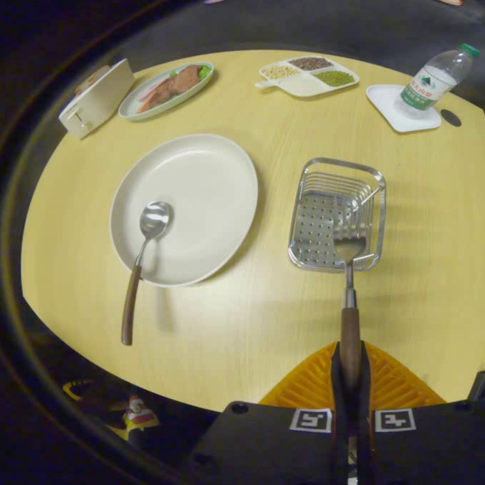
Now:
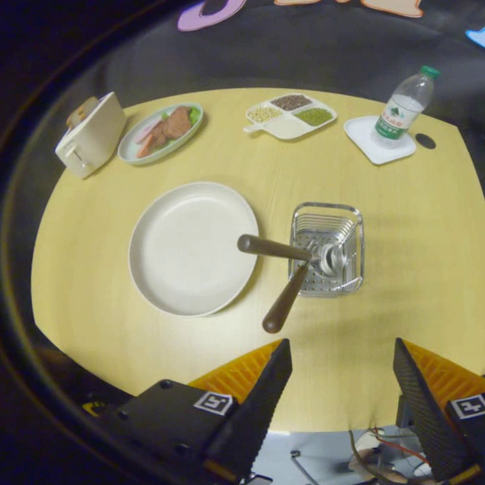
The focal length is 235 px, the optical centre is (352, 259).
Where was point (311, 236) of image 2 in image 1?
[320, 199]
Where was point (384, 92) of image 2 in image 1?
[412, 66]
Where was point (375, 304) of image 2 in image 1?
[381, 283]
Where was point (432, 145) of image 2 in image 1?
[457, 122]
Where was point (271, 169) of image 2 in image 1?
[282, 125]
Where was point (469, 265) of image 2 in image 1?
[483, 252]
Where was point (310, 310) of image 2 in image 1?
[309, 285]
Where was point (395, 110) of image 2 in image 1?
[426, 80]
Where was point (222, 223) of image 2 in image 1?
[218, 178]
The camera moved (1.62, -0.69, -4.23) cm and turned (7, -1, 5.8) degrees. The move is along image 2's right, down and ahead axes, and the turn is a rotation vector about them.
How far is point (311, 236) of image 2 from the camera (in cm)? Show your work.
Same point in image 1: (320, 199)
Lens distortion: too large to triangulate
Estimated depth ≈ 33.8 cm
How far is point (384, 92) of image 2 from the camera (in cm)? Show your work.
Same point in image 1: (412, 66)
Lens distortion: too large to triangulate
Estimated depth ≈ 51.2 cm
